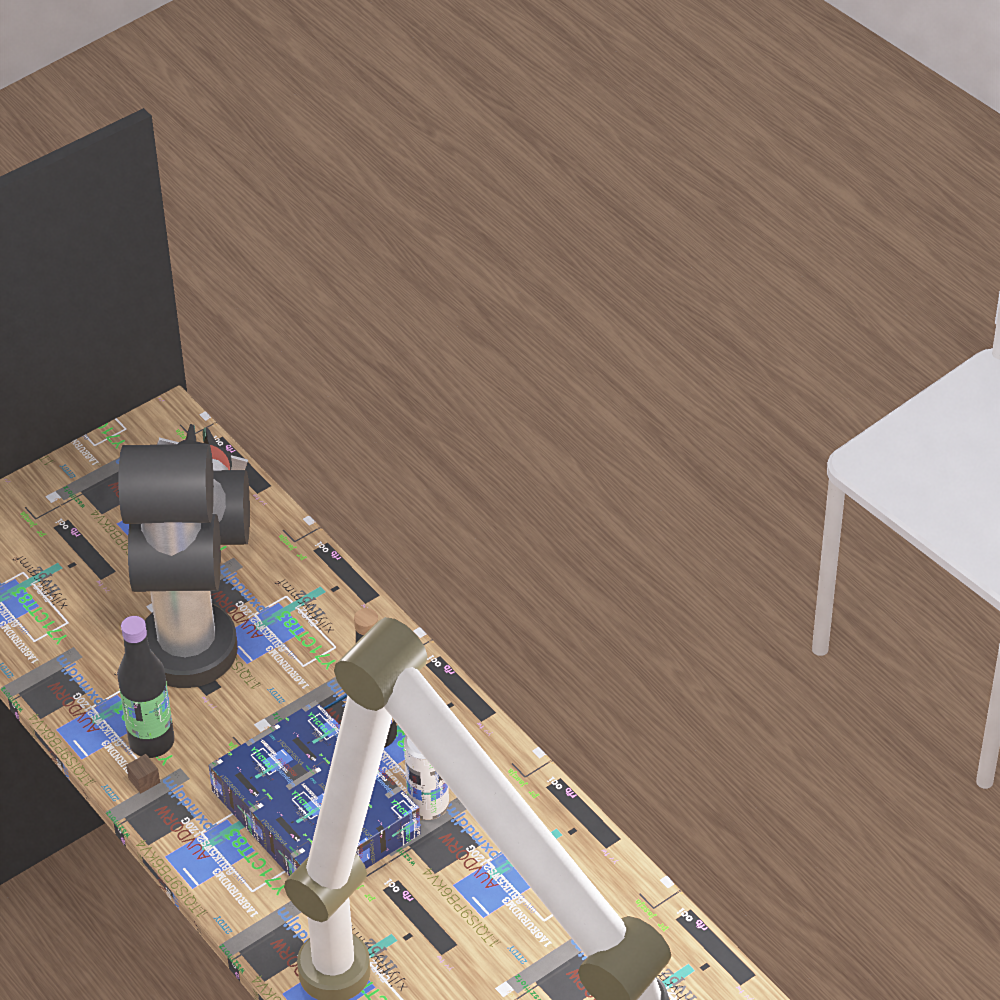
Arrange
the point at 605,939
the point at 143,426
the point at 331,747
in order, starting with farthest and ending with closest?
the point at 143,426 > the point at 331,747 > the point at 605,939

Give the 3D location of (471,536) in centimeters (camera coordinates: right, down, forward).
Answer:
(-5.1, 6.5, 526.6)

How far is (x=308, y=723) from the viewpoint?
12.498ft

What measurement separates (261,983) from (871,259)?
2.586 meters

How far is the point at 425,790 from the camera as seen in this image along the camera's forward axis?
12.216 ft

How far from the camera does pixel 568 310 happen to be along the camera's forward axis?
565.7 centimetres

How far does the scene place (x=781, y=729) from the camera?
16.279ft

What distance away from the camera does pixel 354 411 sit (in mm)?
5481

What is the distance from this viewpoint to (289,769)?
3.759 metres

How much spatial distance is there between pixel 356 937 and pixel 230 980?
1078 millimetres

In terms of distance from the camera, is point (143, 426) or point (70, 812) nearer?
point (143, 426)

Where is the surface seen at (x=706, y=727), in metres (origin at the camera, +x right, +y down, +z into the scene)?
(0.346, 0.381, 4.967)

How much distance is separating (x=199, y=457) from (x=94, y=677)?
407mm

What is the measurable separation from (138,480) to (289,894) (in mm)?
572

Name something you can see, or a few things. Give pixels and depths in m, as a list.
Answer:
- box (293, 788): 3.739 m
- cube (143, 773): 3.793 m

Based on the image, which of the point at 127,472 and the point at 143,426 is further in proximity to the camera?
the point at 143,426

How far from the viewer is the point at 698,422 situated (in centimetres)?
545.0

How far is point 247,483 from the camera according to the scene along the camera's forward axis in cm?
395.9
